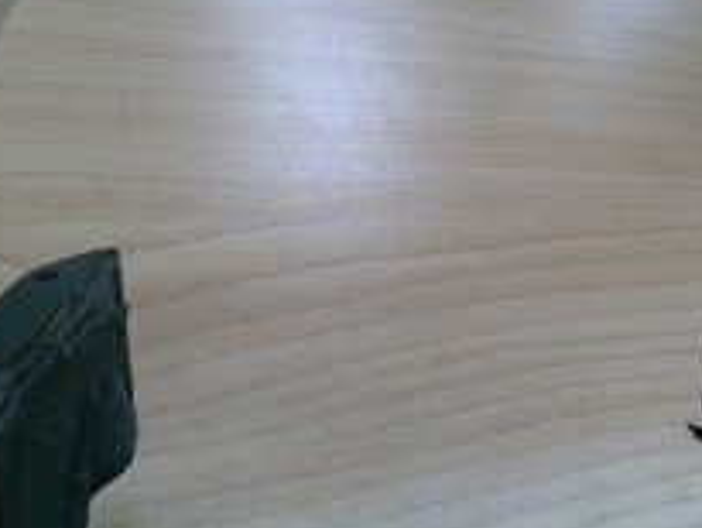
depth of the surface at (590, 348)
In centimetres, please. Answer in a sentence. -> From where the picture was taken, the surface at (590, 348) is about 16.0 centimetres away.
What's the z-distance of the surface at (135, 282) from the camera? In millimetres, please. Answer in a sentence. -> Along the camera's viewing axis, the surface at (135, 282) is 148 millimetres out.
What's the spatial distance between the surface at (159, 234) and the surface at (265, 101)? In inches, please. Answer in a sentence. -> The straight-line distance between the surface at (159, 234) and the surface at (265, 101) is 2.2 inches.
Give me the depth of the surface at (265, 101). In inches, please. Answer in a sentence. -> In this image, the depth of the surface at (265, 101) is roughly 7.8 inches.
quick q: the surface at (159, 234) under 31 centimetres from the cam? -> Yes.
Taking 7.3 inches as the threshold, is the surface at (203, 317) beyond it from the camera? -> No.
